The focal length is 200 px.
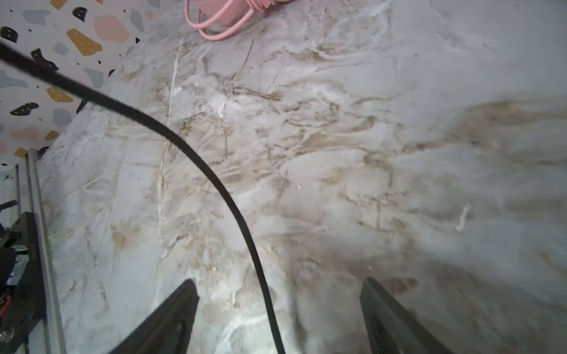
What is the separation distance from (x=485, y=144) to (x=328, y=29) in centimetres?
18.9

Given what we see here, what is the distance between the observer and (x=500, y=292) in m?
0.107

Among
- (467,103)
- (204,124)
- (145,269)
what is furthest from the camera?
(204,124)

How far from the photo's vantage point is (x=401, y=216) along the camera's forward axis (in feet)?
0.448

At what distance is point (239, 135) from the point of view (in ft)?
0.728

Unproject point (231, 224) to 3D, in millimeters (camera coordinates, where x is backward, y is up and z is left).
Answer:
(-184, -43, 44)

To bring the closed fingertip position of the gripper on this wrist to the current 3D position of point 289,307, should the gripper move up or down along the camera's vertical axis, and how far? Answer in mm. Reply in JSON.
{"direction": "down", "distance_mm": 38}

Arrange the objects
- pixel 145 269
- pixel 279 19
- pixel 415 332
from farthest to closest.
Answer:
1. pixel 279 19
2. pixel 145 269
3. pixel 415 332

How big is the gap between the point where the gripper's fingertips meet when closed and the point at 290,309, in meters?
0.062

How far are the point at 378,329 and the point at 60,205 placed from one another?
1.481ft

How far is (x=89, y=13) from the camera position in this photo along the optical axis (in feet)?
1.395

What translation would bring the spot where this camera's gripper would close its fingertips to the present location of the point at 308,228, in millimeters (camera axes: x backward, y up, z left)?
(-63, 11, -24)

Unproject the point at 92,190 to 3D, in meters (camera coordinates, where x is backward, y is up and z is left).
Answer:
(-0.294, -0.022, 0.275)

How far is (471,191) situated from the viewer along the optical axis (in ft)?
0.418

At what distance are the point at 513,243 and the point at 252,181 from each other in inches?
7.07

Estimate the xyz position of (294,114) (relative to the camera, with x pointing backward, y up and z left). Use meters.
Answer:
(-0.204, 0.058, -0.016)

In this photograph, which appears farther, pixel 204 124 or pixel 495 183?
pixel 204 124

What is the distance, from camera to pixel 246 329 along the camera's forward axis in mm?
148

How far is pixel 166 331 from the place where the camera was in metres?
0.070

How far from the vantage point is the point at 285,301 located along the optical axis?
14.4 cm

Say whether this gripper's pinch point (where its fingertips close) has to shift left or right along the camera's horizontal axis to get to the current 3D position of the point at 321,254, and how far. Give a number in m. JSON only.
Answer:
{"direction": "right", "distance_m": 0.032}

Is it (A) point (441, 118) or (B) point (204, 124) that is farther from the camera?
(B) point (204, 124)

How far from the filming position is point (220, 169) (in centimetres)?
21.5

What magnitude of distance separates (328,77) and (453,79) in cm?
10.2

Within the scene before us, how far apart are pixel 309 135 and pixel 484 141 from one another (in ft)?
0.406

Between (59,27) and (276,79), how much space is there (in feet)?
1.672

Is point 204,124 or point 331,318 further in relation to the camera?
point 204,124
